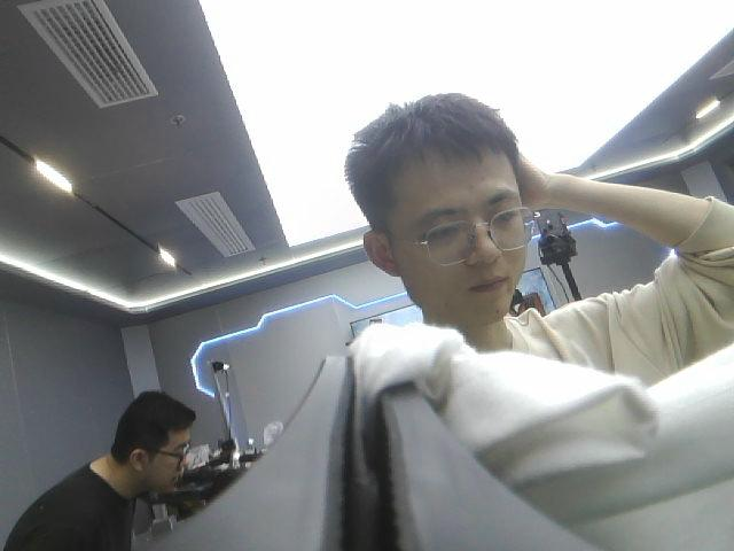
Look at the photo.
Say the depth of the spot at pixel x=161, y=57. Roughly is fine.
Approx. 227 centimetres.
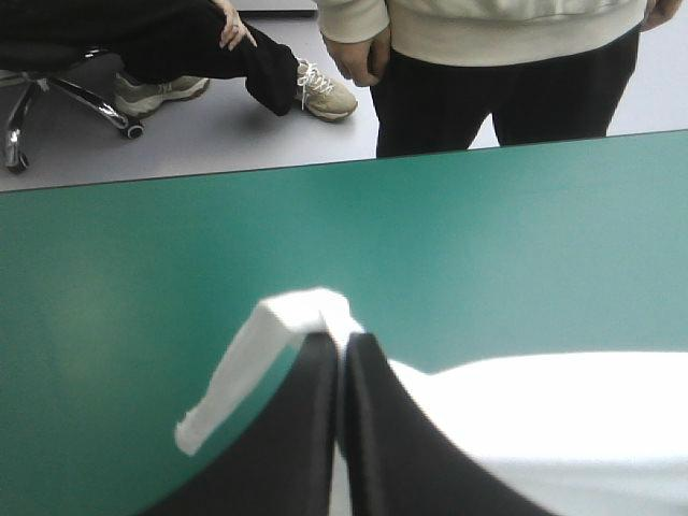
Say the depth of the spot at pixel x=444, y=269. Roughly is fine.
Approx. 42 centimetres.
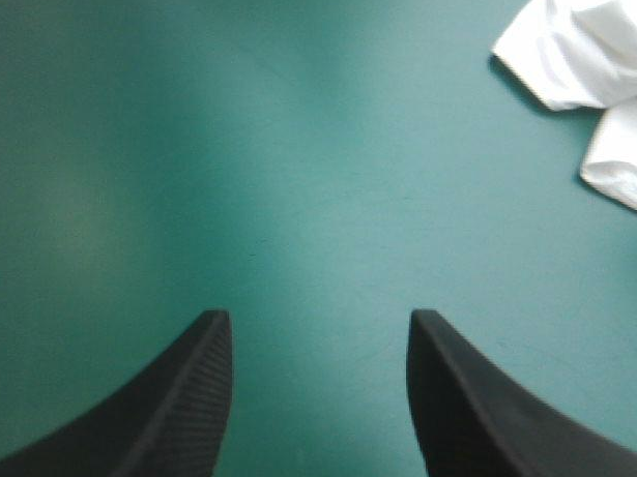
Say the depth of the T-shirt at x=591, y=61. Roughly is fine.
Approx. 41 centimetres.
